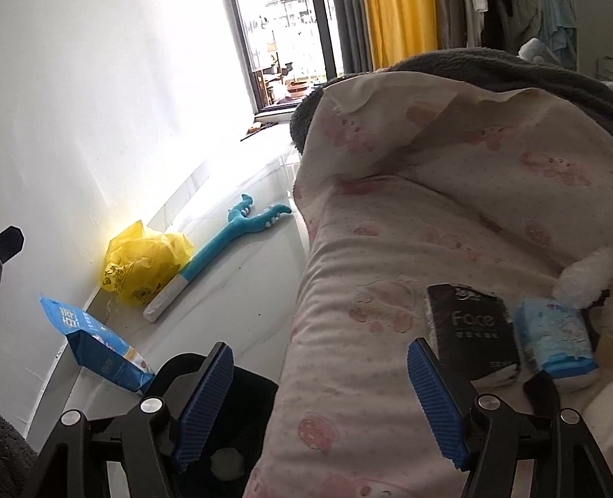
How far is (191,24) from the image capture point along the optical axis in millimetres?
1291

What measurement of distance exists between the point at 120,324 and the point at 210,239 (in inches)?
18.51

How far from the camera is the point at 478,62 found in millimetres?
250

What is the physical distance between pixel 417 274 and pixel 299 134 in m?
0.255

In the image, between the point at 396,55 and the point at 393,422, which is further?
the point at 396,55

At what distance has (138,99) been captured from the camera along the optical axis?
103.0 cm

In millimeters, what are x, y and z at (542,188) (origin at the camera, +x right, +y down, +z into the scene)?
(209, -57, 206)

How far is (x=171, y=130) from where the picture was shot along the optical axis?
1279 mm

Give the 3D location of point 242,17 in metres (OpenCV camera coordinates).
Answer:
(-0.490, -1.709, 1.717)

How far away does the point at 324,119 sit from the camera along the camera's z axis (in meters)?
0.326

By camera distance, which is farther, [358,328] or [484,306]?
[358,328]

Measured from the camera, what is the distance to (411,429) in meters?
0.139

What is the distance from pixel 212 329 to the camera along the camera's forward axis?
799mm

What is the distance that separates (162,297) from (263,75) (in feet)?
6.720

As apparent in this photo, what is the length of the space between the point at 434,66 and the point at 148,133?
123.3 cm

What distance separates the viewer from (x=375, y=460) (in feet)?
0.428

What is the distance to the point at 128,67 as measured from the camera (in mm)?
937

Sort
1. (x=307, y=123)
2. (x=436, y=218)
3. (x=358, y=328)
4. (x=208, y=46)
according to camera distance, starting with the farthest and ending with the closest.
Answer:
(x=208, y=46)
(x=307, y=123)
(x=436, y=218)
(x=358, y=328)

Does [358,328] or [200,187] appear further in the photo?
[200,187]

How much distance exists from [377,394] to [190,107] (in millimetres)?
1652

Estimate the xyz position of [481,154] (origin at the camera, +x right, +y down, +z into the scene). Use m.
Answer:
(0.173, -0.096, 0.255)

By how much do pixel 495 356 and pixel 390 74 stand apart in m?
0.262

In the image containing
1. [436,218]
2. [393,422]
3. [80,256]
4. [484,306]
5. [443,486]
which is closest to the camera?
[443,486]
